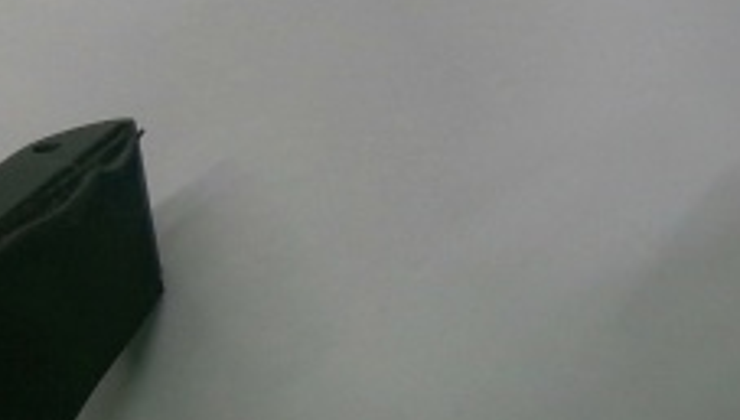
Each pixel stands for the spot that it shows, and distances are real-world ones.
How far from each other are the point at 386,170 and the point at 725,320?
0.165ft

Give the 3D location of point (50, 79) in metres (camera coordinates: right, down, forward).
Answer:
(-0.048, -0.020, 0.112)

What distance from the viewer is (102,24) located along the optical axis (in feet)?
0.374

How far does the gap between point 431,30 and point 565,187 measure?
3.2cm

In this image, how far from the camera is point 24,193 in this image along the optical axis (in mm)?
68

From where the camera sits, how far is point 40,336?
0.224 feet

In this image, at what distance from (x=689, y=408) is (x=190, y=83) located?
84 millimetres

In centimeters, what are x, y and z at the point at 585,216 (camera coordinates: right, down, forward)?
(3.0, 0.1, 9.6)

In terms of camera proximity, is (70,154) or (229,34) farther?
(229,34)

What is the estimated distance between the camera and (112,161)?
0.077 metres

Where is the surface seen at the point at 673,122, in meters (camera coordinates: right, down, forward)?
(0.045, -0.013, 0.099)

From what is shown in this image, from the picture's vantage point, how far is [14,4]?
0.117 metres

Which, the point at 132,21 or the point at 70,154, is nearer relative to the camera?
the point at 70,154

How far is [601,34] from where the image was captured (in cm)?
10.5

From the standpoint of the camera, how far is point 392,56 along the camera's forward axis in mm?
107

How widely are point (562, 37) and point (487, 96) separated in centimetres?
1.6

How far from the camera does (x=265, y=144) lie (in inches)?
4.12

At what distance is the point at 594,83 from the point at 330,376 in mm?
57

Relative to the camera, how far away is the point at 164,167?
4.14 inches
